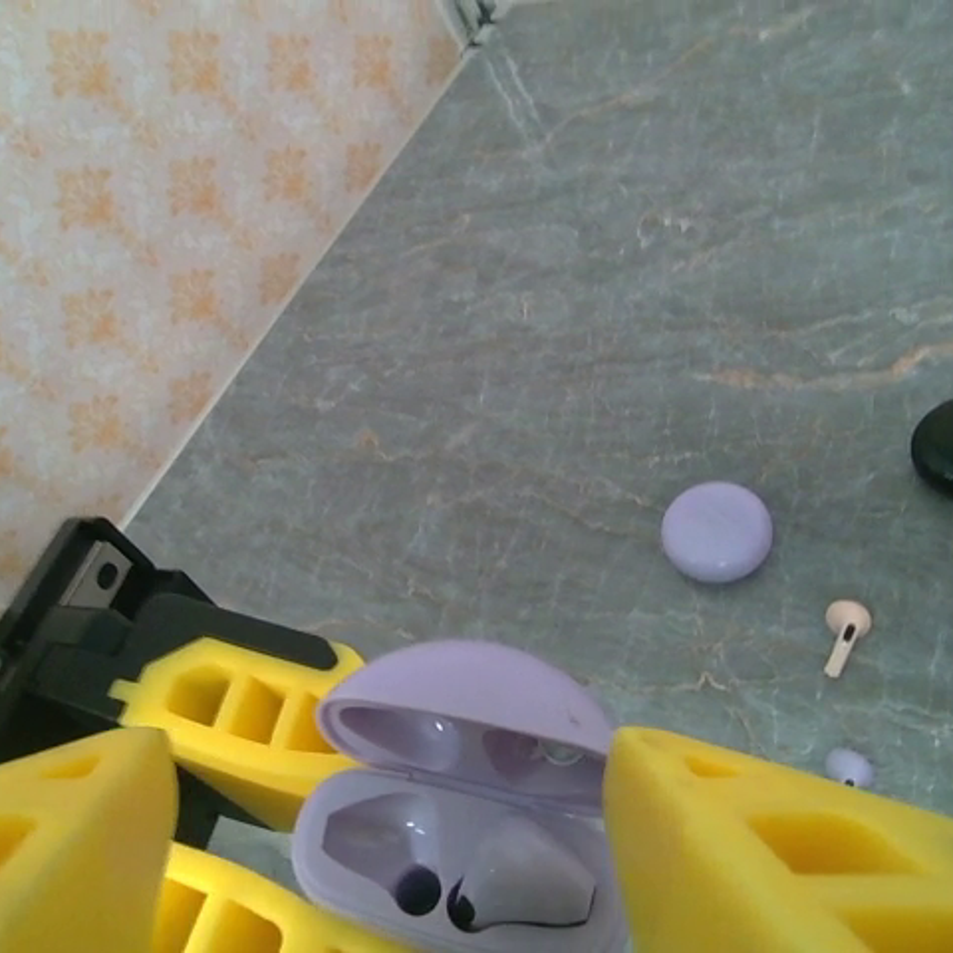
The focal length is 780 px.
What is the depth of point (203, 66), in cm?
63.6
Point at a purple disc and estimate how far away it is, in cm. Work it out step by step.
Pixel: (717, 527)
Edges: (716, 483), (716, 582)
Span in pixels = 582 - 483 = 99 px
True span: about 4.8 cm
Distance = focal length * true span / span in pixels = 780 * 4.8 / 99 = 37.8 cm
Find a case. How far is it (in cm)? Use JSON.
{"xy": [483, 743], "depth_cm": 11.0}
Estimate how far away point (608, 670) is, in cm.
37.6
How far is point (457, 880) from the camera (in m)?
0.10
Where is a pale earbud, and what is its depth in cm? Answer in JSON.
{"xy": [527, 878], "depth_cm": 10.2}
